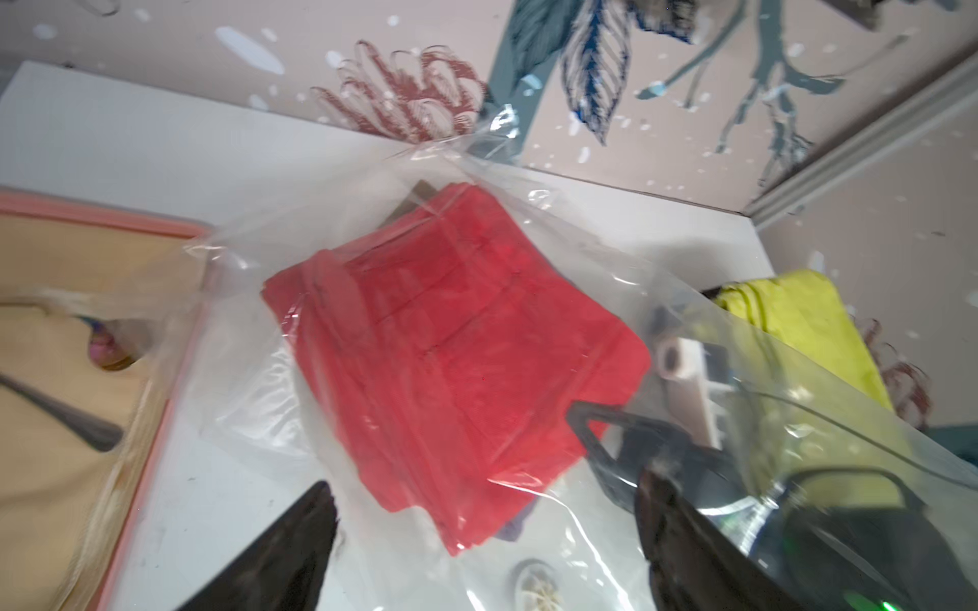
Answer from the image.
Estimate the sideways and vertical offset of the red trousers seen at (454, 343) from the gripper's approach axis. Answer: 2.5cm to the left / 6.4cm down.
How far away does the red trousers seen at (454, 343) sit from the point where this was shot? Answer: ~27.0cm.
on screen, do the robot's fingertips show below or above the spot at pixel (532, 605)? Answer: Above.
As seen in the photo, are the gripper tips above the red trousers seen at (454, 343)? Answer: No.
